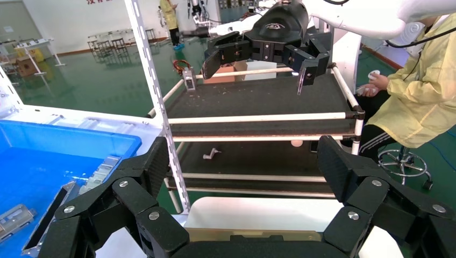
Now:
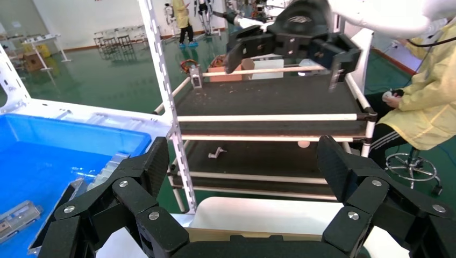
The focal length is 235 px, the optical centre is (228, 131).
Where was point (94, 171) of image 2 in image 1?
[86, 174]
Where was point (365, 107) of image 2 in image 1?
[354, 106]
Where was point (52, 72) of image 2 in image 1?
[46, 76]
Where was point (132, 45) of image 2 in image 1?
[126, 48]
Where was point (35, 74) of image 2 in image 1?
[28, 79]
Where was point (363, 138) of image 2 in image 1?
[352, 136]
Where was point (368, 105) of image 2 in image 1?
[356, 104]
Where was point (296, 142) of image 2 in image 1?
[289, 141]
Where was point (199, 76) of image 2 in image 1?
[192, 78]
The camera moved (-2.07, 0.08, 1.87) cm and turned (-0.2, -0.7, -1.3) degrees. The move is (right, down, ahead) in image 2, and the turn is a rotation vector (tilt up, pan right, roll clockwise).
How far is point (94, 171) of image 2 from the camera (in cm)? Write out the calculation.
Match in image 1: (86, 174)
Lens distortion: small
Corrected for the turn = (86, 174) rotated by (0.2, 0.7, 1.3) degrees = (89, 170)
Shift in x = 89 - 94 = -5 px, too small to triangulate
Depth by eye: about 48.7 cm
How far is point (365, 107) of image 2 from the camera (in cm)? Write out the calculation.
Match in image 1: (354, 106)
Lens distortion: small
Corrected for the turn = (354, 106) rotated by (0.2, 0.7, 1.3) degrees = (358, 108)
Shift in x = 358 - 365 = -7 px, too small to triangulate
Depth by eye: about 106.0 cm
